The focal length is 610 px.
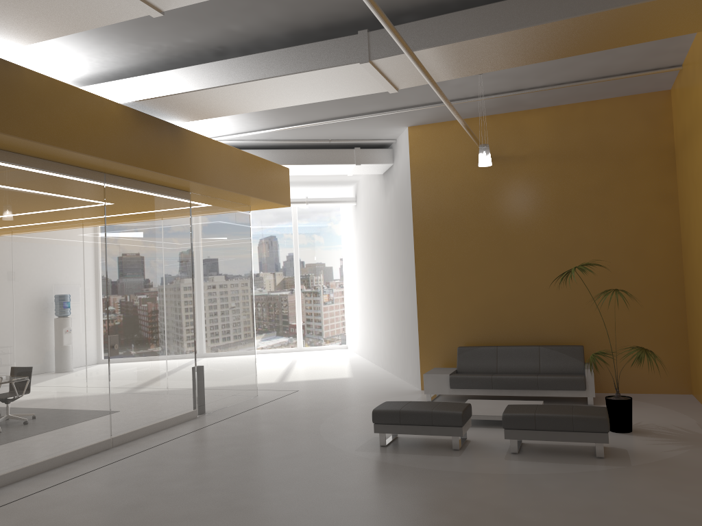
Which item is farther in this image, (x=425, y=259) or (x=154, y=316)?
(x=425, y=259)

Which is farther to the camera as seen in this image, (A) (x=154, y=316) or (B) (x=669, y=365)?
(B) (x=669, y=365)

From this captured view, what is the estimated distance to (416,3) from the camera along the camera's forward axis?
5.94 meters

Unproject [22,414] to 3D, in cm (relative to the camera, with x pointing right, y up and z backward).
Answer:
(-329, -152, -610)

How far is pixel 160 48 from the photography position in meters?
6.74

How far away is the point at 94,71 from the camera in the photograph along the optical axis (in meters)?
7.31

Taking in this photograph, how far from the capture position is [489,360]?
9.42 m

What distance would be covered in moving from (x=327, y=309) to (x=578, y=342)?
9.75 m

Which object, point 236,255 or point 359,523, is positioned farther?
point 236,255

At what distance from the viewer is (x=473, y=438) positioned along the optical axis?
22.5ft

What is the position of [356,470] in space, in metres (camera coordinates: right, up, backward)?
(0.05, -2.00, -5.83)

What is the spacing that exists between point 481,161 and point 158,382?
5.13 m

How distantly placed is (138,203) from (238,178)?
180 centimetres

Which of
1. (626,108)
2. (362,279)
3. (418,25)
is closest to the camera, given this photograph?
(418,25)

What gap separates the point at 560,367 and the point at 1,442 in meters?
7.20

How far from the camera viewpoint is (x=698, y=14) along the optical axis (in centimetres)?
550

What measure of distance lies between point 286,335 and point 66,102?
12.4 metres

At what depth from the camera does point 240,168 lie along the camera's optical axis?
937 cm

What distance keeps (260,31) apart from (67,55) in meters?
2.26

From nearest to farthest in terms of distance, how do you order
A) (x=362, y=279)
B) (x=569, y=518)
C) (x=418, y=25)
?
(x=569, y=518) → (x=418, y=25) → (x=362, y=279)

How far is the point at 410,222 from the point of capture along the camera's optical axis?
10.5 m

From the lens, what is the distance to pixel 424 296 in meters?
10.3

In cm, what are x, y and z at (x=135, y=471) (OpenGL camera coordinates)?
(-218, -211, -615)
